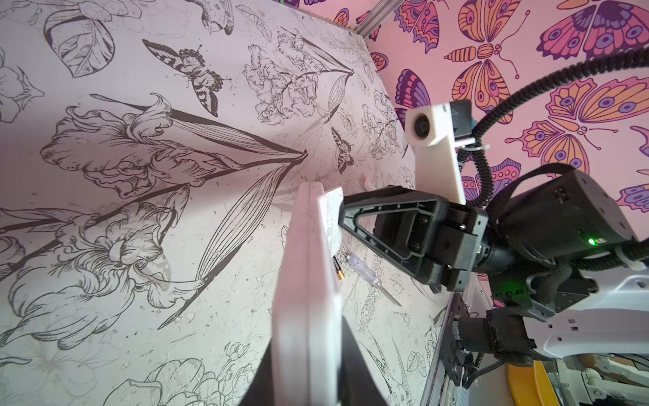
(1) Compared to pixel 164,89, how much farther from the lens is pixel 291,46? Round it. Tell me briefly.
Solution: Approximately 18 centimetres.
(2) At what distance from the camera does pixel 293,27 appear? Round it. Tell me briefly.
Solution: Roughly 45 centimetres from the viewpoint.
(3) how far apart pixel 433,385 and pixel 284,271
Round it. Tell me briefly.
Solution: Around 52 centimetres, point to point.
